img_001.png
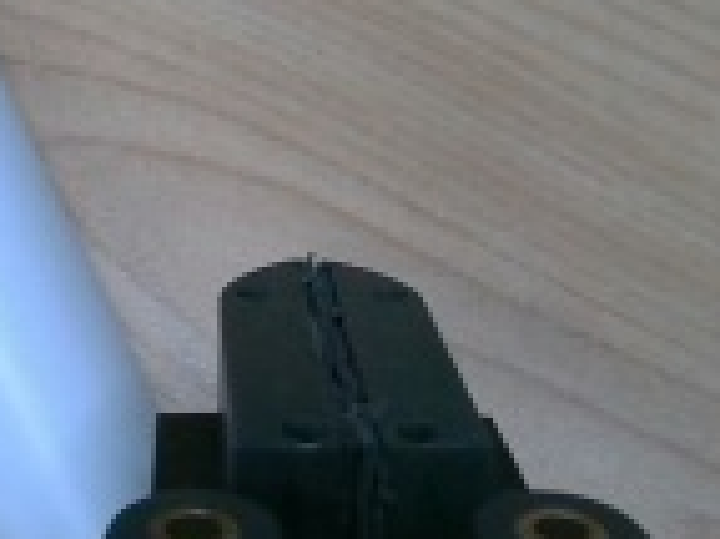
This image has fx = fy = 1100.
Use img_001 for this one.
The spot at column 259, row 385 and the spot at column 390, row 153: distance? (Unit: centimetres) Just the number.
6
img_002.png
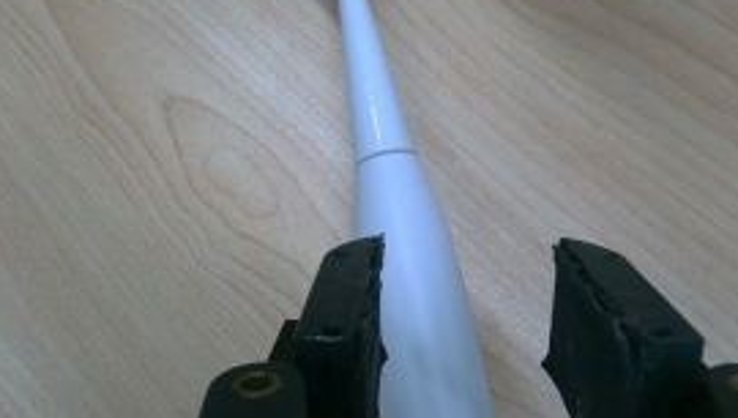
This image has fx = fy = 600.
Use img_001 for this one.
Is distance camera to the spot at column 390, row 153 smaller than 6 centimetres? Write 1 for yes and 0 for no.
0
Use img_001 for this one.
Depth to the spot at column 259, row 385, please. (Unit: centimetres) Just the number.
8
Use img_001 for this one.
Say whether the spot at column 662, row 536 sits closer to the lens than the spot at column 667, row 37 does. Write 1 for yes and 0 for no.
1
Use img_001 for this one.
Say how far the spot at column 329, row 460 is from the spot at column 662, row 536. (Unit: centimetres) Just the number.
6
